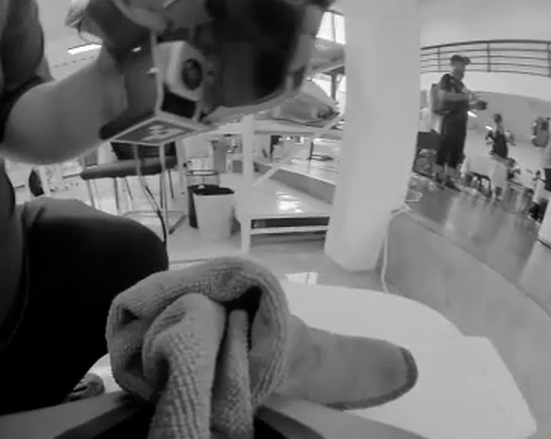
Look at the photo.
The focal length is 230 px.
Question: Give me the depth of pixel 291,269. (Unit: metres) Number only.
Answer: 1.091

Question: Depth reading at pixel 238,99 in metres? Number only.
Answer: 0.155

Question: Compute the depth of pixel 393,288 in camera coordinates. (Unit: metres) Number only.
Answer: 1.063

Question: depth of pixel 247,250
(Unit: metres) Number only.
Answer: 1.185

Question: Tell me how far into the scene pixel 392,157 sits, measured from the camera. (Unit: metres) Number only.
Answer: 1.073

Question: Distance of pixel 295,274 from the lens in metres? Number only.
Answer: 1.060

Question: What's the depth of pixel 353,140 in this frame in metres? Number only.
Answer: 1.081

